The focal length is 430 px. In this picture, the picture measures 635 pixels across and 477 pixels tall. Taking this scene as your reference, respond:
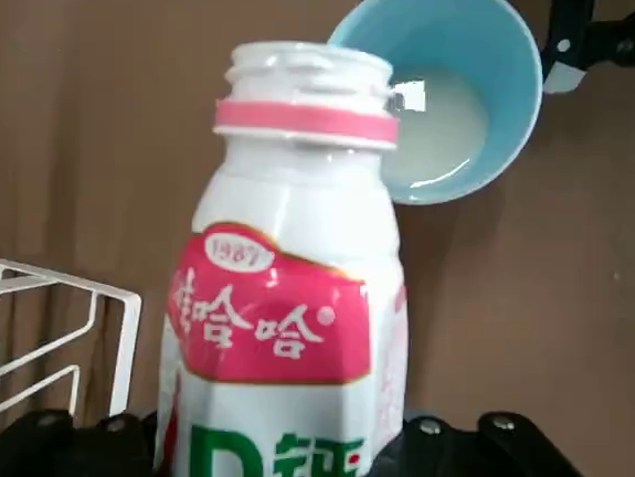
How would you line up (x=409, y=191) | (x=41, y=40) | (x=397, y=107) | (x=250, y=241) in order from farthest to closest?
(x=41, y=40) → (x=397, y=107) → (x=409, y=191) → (x=250, y=241)

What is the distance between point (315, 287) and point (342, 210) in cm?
1.5

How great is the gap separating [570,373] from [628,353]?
0.091 ft

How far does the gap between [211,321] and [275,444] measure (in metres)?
0.024

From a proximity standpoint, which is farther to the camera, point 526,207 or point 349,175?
point 526,207

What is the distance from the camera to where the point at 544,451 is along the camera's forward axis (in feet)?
0.294

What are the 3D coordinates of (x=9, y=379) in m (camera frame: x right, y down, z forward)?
(-0.221, 0.101, 0.300)

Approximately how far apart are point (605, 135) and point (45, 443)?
247mm

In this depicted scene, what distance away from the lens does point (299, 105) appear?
76 mm

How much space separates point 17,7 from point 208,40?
0.485ft

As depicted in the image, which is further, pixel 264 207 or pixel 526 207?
pixel 526 207

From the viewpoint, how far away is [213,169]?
25.5cm

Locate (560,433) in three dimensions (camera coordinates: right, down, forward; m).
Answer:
(0.123, 0.099, 0.217)

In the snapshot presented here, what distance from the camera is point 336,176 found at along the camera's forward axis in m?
0.079

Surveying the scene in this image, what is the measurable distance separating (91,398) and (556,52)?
32.5cm

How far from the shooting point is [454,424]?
229 mm

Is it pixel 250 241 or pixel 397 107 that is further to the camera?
pixel 397 107

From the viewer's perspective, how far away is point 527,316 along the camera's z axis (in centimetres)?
21.8

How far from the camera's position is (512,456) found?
0.087m

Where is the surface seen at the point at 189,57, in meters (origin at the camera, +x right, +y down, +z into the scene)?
(-0.077, -0.109, 0.256)

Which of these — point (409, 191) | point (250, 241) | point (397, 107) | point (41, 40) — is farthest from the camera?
point (41, 40)

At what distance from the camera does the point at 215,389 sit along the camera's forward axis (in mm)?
73

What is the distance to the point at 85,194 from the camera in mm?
278
